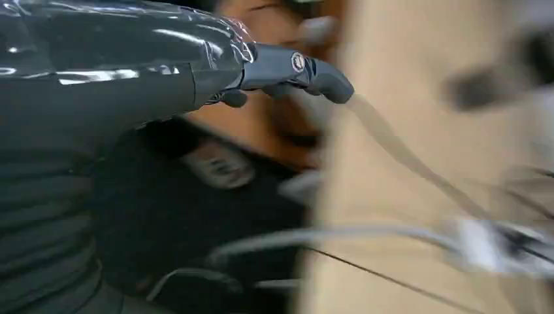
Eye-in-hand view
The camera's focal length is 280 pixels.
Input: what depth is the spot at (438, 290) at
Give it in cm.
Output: It's roughly 30.2 centimeters from the lens.
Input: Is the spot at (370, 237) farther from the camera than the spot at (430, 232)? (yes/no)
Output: no
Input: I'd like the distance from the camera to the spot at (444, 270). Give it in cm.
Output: Close to 31.6 centimeters.
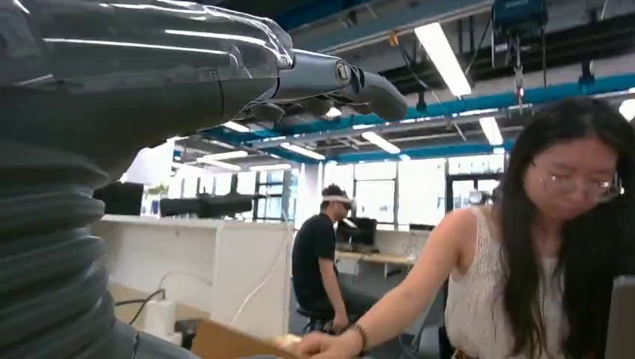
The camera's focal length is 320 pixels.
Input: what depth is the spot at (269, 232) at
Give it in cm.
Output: It's roughly 60.7 centimeters from the lens.
